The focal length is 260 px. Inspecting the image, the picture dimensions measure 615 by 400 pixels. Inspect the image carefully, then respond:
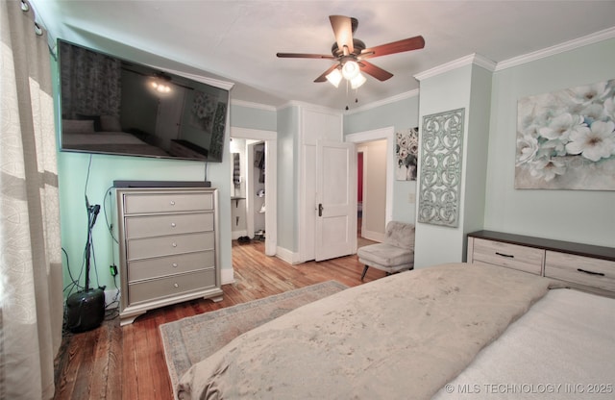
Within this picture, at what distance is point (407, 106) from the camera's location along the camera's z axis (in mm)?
3557

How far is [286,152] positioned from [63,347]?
3243 millimetres

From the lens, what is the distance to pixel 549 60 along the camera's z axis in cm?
238

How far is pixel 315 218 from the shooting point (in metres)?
4.15

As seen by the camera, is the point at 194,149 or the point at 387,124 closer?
the point at 194,149

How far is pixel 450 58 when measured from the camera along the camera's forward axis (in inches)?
99.9

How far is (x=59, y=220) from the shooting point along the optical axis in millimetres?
2004

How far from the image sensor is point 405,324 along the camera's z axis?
1.07 m

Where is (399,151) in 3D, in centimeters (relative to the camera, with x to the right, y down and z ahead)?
(129, -68, 367)

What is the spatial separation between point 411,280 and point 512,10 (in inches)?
79.1

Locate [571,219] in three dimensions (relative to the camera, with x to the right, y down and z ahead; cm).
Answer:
(232, 17, 230)

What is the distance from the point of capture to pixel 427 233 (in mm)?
2963

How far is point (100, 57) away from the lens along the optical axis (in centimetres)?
213

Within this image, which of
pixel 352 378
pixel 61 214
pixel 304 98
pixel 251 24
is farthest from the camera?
pixel 304 98

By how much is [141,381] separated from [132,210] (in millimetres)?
1325

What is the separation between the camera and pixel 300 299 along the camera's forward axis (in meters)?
2.86

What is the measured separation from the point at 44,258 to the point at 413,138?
3.70 metres

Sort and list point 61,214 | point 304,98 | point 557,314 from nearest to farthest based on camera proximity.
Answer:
point 557,314 < point 61,214 < point 304,98

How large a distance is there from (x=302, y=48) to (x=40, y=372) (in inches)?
112

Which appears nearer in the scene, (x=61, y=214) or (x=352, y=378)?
(x=352, y=378)

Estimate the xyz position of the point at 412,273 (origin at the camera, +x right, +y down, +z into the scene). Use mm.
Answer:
(672, 469, 1671)

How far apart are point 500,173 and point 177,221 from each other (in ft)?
10.8

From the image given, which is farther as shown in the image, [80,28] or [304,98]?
[304,98]
